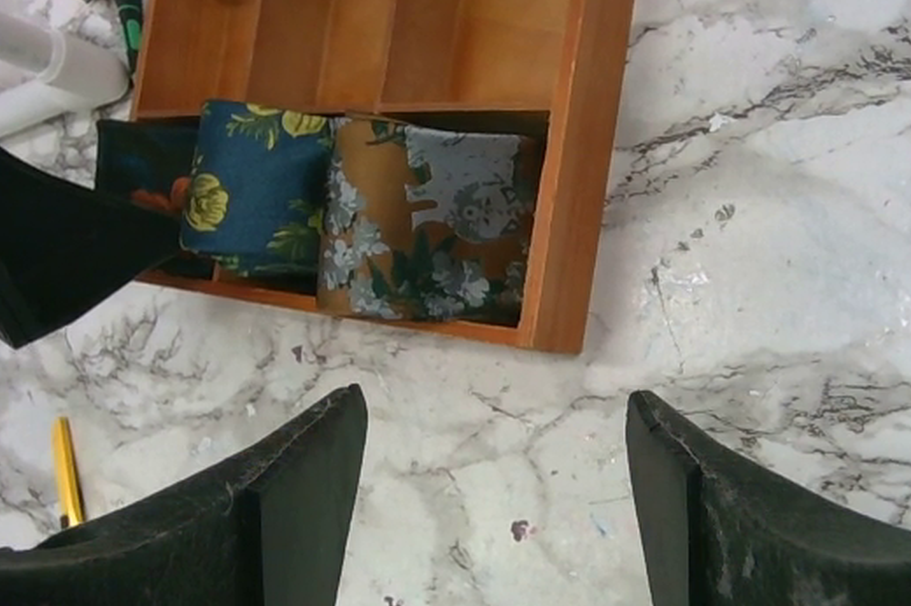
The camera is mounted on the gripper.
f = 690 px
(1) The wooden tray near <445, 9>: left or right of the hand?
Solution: left
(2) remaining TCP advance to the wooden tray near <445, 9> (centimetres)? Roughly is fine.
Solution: about 23 centimetres
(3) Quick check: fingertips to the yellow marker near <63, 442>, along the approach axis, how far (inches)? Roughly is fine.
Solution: about 6 inches
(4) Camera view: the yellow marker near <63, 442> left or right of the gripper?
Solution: left
